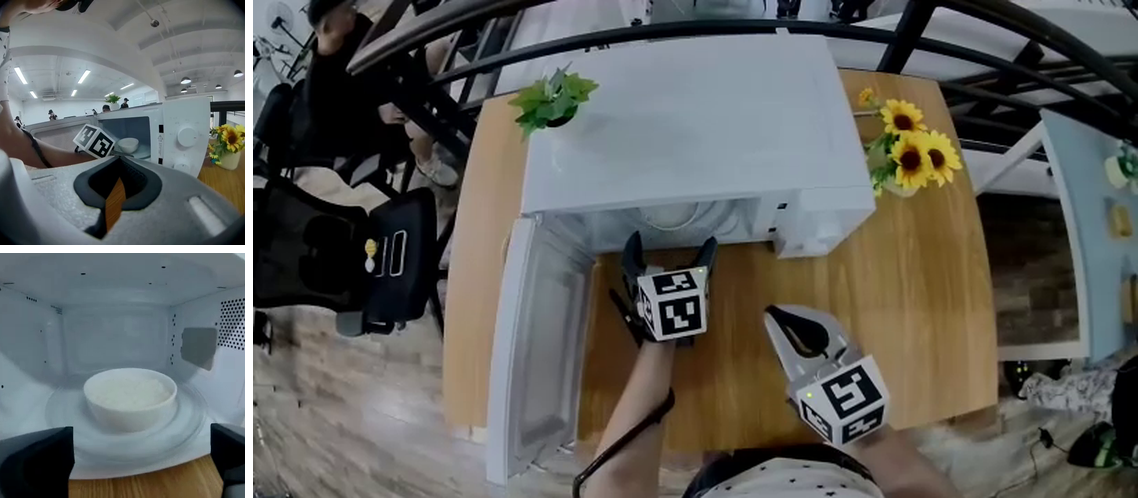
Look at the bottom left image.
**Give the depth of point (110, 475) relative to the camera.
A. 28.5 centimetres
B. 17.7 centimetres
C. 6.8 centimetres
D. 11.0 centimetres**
D.

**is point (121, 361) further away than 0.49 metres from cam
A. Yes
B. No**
B.

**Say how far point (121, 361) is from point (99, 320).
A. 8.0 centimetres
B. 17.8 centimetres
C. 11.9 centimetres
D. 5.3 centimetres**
C.

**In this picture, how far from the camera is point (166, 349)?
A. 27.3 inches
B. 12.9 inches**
B.

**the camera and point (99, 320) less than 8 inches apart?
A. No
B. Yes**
A.

